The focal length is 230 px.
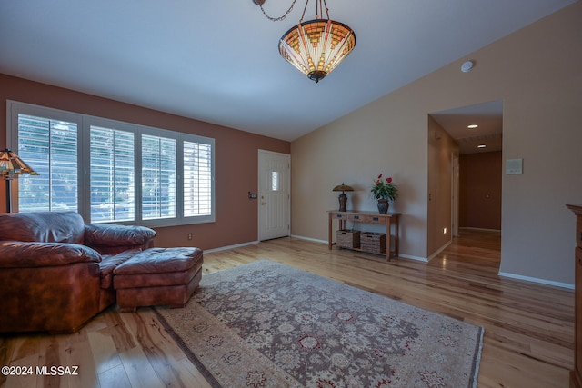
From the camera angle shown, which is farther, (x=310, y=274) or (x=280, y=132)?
(x=280, y=132)

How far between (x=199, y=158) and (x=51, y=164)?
74.2 inches

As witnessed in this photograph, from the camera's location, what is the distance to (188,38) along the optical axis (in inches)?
95.7

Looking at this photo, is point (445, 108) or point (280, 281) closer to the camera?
point (280, 281)

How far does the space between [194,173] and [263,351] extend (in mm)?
3243

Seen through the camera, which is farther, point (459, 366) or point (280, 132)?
point (280, 132)

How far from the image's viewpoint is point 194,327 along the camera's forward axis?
195 cm

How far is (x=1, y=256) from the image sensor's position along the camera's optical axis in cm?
173

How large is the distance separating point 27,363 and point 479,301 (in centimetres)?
382

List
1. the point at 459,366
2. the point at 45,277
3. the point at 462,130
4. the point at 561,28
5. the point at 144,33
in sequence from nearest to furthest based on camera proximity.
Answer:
the point at 459,366 → the point at 45,277 → the point at 144,33 → the point at 561,28 → the point at 462,130

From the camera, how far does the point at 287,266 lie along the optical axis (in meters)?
3.52

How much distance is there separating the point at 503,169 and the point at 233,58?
3.89 m

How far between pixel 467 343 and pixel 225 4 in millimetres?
3475

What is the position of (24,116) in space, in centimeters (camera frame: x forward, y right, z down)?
(267, -307, -89)

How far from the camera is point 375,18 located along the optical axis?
2.52 m

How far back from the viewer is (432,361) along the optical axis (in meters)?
1.56

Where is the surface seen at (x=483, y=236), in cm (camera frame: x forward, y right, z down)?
(580, 481, 107)

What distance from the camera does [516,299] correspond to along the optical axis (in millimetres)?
2482

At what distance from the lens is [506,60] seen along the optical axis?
3.08 meters

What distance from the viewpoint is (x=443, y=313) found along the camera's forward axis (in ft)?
7.20

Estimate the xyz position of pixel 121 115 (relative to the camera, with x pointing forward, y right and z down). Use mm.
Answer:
(3373, -2466, -1137)

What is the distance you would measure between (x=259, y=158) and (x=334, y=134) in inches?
67.6

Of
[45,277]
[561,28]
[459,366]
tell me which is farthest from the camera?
[561,28]
